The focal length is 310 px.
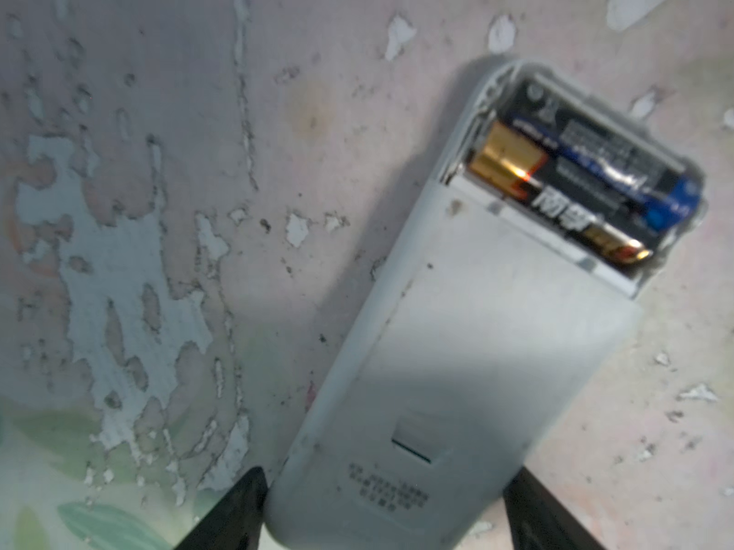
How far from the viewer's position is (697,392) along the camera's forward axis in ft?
0.258

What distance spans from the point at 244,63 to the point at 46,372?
111 millimetres

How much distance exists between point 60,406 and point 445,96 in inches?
5.88

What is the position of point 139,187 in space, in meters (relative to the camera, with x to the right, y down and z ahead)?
(-0.062, -0.022, 0.090)

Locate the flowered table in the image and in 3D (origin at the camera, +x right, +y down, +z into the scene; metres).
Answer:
(145,143), at (-0.058, -0.032, 0.088)

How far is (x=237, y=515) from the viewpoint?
0.236 feet

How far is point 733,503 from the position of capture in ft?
0.269

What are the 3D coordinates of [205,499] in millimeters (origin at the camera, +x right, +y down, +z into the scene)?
(-57, 74, 106)

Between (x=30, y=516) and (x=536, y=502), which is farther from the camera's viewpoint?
(x=30, y=516)

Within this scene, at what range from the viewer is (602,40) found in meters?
0.070

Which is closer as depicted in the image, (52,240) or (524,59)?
(524,59)

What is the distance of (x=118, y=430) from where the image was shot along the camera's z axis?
105 millimetres

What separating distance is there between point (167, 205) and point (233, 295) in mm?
29

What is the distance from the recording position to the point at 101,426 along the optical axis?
0.347 feet

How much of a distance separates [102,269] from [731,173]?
167 millimetres

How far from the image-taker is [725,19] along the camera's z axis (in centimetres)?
6.6

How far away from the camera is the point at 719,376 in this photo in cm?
7.7

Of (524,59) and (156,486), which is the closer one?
(524,59)

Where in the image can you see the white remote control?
(454, 343)
